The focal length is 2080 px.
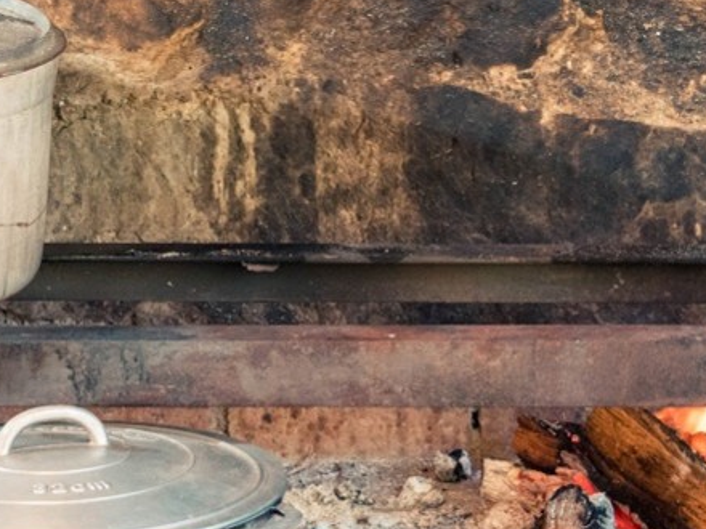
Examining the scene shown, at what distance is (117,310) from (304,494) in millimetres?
510

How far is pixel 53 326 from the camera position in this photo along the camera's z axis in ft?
10.2

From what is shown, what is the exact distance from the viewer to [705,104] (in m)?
3.75

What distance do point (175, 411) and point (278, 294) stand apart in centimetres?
58

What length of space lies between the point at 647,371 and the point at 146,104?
118cm

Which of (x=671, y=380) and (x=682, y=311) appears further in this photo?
(x=682, y=311)

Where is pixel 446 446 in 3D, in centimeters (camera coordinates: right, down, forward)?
(18, 35, 394)

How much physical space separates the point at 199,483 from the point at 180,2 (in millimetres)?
1168

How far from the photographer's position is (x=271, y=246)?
3.48 meters

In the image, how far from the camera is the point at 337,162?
377 centimetres

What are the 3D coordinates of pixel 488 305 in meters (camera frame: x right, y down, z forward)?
(0.25, 0.08, 3.89)

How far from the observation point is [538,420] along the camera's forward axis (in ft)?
12.2

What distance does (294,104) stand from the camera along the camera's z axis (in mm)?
3747

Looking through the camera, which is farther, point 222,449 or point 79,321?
point 79,321

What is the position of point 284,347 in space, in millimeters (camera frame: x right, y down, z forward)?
(-98, 119, 2990)

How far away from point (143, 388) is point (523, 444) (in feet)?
3.06

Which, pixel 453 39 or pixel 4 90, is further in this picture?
pixel 453 39

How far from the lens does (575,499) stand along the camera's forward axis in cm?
325

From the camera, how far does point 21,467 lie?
9.08ft

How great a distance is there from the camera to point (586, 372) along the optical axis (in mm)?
3010

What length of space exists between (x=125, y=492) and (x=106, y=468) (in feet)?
0.23
